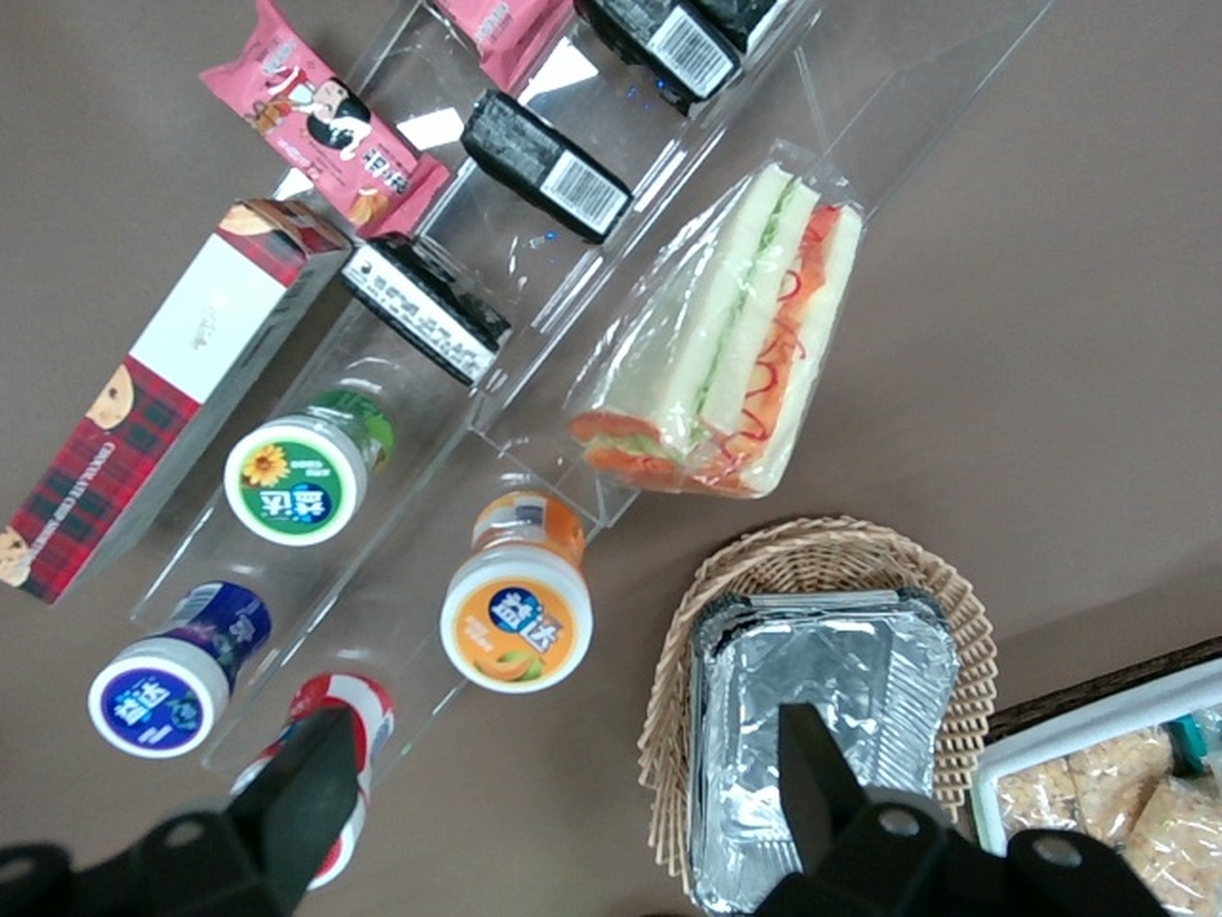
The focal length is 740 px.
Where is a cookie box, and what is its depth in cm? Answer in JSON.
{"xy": [270, 258], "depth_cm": 33.9}
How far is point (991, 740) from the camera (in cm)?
55.1
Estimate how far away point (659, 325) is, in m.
0.264
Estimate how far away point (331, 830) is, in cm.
12.6
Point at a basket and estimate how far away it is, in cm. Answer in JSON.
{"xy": [846, 564], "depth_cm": 51.2}
